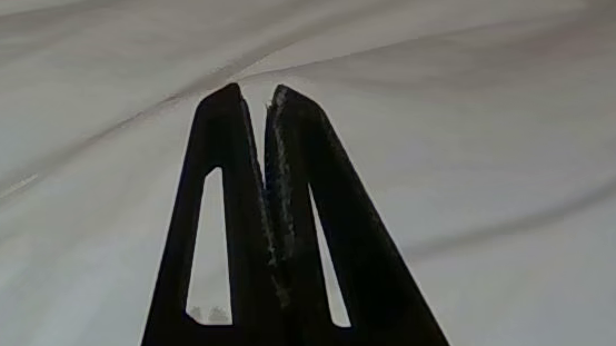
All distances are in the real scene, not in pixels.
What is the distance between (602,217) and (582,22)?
148 mm

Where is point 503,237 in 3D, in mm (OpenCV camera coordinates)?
(90, 30, 353)

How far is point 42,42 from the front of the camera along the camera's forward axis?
1.220 ft

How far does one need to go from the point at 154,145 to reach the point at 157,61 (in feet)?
0.18

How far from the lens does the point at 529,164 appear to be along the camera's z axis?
37.2 cm

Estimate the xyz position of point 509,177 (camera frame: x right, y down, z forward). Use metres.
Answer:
(0.096, 0.002, 0.366)

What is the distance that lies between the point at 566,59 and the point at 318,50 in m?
0.14

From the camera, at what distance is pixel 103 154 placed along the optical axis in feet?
1.13

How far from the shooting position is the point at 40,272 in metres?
0.34

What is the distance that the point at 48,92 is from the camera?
358 mm

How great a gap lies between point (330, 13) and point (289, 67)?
0.172 feet

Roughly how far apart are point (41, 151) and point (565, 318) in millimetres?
262

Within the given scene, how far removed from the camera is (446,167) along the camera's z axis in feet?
1.19

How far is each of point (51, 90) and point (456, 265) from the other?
0.716 ft

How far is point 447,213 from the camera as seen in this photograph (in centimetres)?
35.3

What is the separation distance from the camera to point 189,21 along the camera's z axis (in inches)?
15.80

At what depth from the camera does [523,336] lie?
0.35m

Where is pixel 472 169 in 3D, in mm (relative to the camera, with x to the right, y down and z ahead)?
(78, -2, 364)
